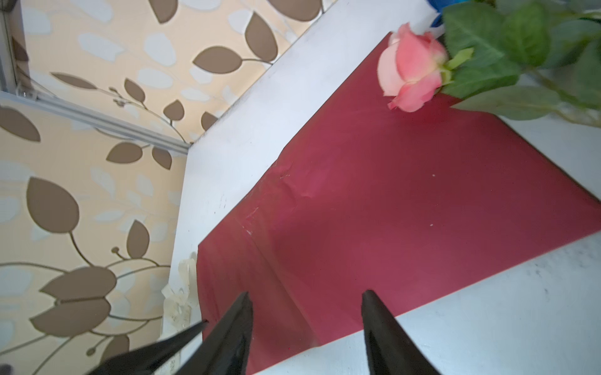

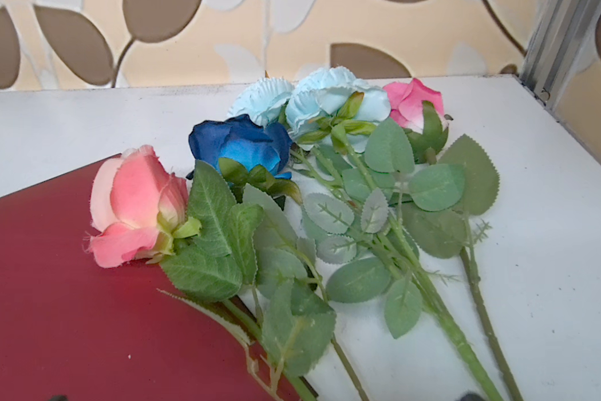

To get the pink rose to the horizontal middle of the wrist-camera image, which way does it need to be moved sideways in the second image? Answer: right
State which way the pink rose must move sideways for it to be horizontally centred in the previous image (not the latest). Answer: left
